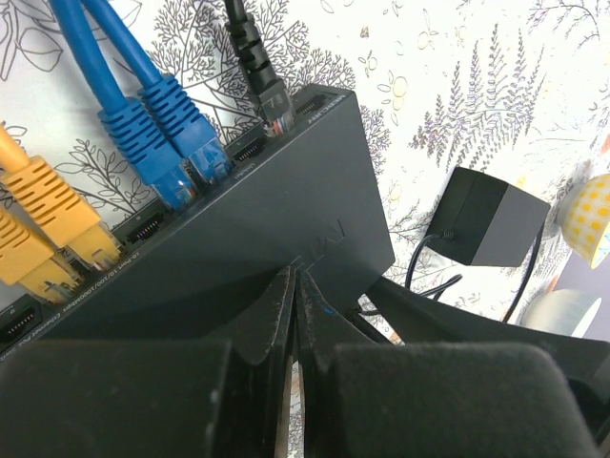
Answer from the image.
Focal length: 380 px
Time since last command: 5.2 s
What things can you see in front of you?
I can see a black network box with blue, yellow and black cables plugged in, a smaller black block with a cord, and yellow and white rounded items on a plant-patterned surface.
Depth of the switch @ <267, 219> from the viewer, in cm? Roughly is fine.
About 13 cm.
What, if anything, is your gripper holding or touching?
It seems to be touching the black network box
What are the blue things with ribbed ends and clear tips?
Network cables
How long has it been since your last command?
5.2 s
For this image, determine the depth of the point @ <496, 224>. (Unit: cm) Roughly is fine.
About 23 cm.
what is distance of the surface at <448, 24> to the camera
(Unit: cm) Roughly is fine.
About 19 cm.
